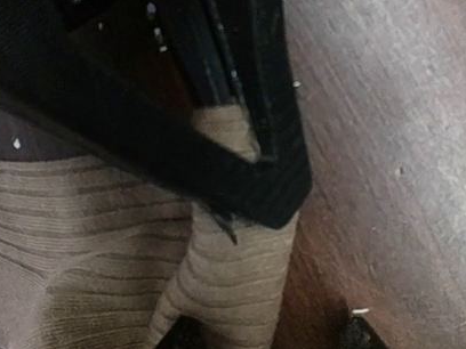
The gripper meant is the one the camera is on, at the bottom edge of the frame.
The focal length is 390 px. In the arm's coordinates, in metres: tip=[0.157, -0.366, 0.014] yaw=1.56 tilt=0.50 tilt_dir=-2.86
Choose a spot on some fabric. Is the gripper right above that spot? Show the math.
Fabric: at (67, 262)
Going straight down, the gripper lands at: (271, 335)
Offset right in the picture: about -0.065 m
Offset up in the picture: about 0.013 m
Picture right, in the arm's axes = (cos(yaw), sin(yaw)) = (cos(1.56), sin(1.56)) = (0.011, 1.000)
Picture up, in the arm's axes = (-sin(yaw), cos(yaw)) = (-1.000, 0.011)
Move = offset right * picture right + offset up * picture up = -0.065 * (0.011, 1.000) + 0.013 * (-1.000, 0.011) = (-0.014, -0.065) m
New position = tip + move = (0.157, -0.366) + (-0.014, -0.065) = (0.143, -0.431) m
Length of the move = sqrt((-0.014)^2 + (-0.065)^2) = 0.066 m
Lined up (within 0.02 m)? 0.066 >= 0.02, so no
